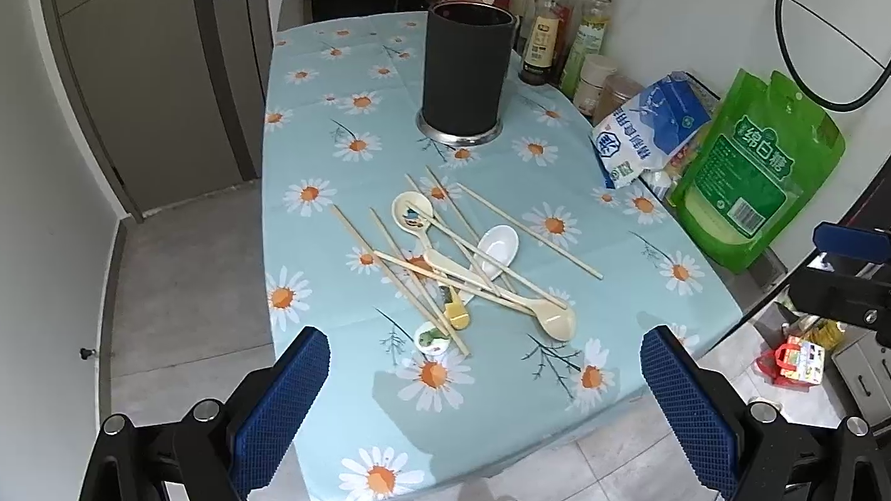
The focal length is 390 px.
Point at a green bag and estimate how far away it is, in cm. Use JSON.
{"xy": [770, 148], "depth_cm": 33.8}
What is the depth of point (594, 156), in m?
0.52
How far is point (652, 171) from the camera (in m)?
0.48
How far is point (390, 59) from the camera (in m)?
0.64
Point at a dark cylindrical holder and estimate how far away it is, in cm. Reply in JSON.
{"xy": [468, 43], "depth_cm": 39.4}
